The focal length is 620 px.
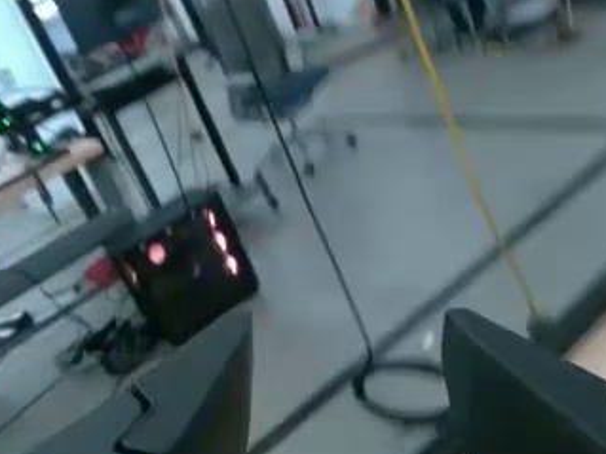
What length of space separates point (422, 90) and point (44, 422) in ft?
9.961

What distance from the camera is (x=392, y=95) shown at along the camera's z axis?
4.281m

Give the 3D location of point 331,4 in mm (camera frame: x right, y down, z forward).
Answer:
(232, -1830, 5056)

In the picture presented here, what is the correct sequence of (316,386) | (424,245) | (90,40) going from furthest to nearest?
(90,40), (424,245), (316,386)

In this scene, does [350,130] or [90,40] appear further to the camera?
[350,130]

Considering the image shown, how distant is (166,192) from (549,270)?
1.930m

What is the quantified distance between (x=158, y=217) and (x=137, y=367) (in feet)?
1.971

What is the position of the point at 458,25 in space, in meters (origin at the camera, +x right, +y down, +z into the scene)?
(1.159, -1.502, 4.598)

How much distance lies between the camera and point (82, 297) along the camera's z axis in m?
2.594

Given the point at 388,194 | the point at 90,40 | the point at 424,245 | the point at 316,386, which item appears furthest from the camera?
the point at 388,194

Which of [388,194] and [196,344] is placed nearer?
[196,344]

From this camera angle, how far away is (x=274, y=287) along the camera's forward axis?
2.577m

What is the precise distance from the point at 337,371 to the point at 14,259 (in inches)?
55.53

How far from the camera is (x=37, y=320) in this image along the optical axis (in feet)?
8.408

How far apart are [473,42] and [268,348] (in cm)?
334.2

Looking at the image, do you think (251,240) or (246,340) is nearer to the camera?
(246,340)

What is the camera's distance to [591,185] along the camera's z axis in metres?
2.353

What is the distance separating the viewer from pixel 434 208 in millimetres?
2667

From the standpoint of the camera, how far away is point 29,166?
2348mm

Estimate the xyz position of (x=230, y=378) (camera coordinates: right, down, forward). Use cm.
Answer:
(-1.0, 2.1, 8.3)

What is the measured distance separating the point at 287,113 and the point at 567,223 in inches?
69.48

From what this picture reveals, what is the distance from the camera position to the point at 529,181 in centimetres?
256.4

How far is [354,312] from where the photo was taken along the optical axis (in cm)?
220.5
